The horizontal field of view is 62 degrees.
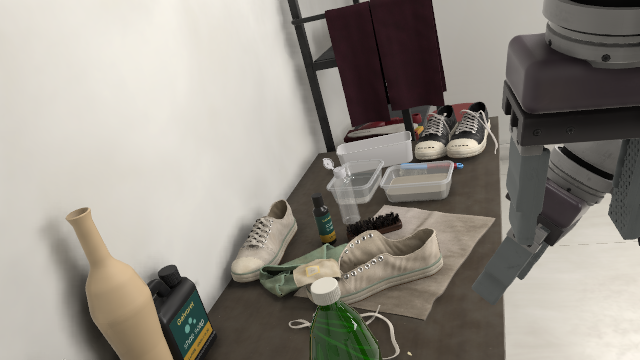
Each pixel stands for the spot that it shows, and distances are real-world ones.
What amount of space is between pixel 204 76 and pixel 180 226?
36.1 cm

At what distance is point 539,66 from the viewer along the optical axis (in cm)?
27.6

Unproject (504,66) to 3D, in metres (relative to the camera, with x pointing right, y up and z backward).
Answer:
(1.018, 0.627, -2.942)

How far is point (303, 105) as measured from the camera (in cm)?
177.7

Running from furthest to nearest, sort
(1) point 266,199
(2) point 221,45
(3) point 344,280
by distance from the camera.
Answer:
(1) point 266,199 > (2) point 221,45 > (3) point 344,280

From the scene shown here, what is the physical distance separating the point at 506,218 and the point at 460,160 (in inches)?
47.51

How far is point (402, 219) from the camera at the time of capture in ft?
4.21

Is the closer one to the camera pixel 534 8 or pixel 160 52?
pixel 160 52

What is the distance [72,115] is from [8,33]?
148 millimetres

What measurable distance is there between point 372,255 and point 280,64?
30.41 inches

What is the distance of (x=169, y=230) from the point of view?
104.6cm

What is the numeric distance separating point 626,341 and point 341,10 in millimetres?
1397

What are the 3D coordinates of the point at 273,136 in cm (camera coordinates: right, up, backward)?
(-13.4, 12.5, -153.5)

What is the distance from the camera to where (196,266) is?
111.7 centimetres

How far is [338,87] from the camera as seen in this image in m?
2.15

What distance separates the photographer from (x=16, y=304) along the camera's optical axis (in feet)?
2.37

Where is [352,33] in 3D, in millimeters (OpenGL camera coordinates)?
(97, 438, -1594)

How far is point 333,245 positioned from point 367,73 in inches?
24.46

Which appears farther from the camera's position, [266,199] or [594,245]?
[594,245]

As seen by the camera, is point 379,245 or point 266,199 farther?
point 266,199

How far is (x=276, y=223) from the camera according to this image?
1286 millimetres

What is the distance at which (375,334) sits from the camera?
943 millimetres

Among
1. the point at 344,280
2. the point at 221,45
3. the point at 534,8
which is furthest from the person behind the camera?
the point at 534,8
